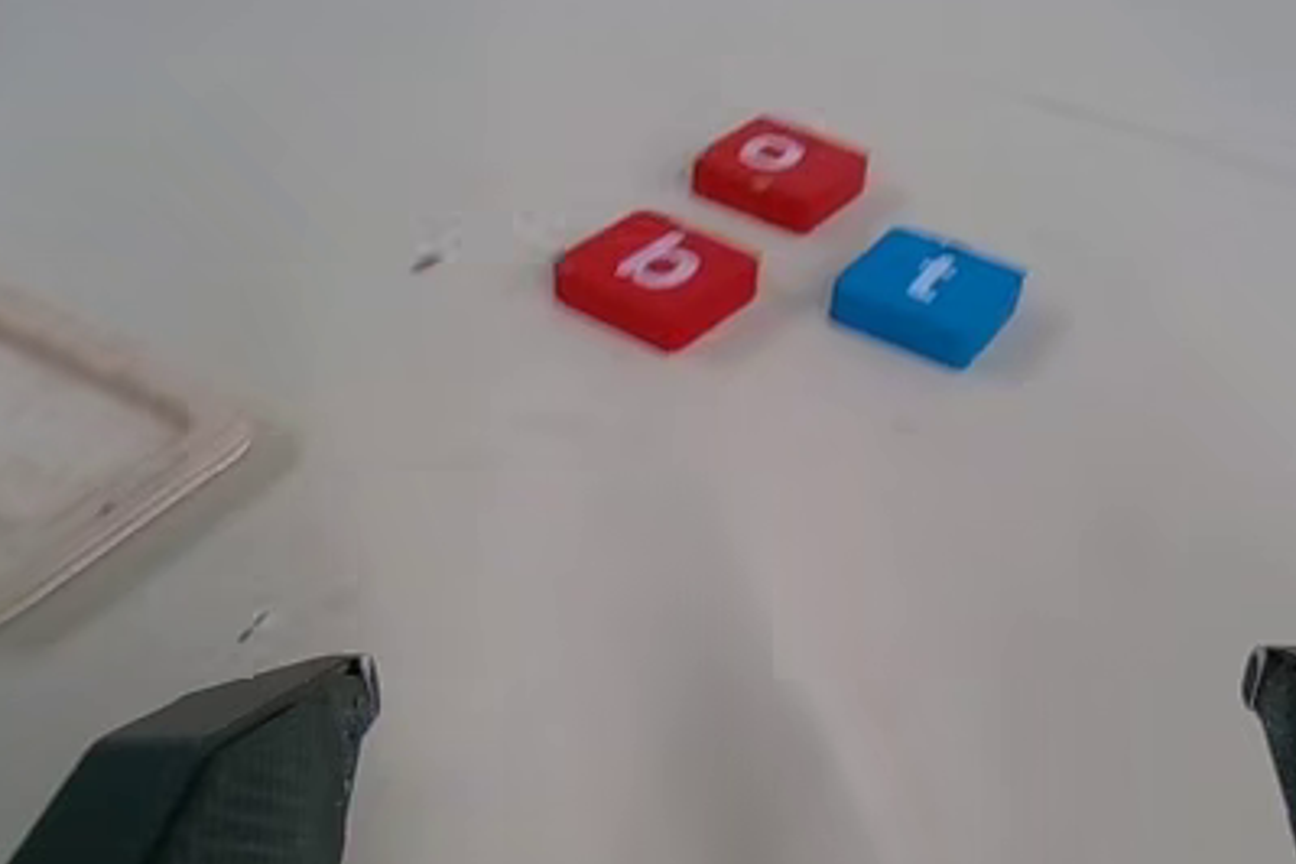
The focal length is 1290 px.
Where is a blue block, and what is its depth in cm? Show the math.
Position in the image: (920, 293)
Edges: (853, 266), (1001, 325)
Apparent span = √((1001 − 853)² + (325 − 266)²) = 159 px
True span ≈ 3.4 cm
Depth = focal length × true span / apparent span = 1290 × 3.4 / 159 = 27.6 cm
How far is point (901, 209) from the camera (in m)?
0.313
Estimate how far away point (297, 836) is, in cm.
8.7
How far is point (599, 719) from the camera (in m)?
0.190
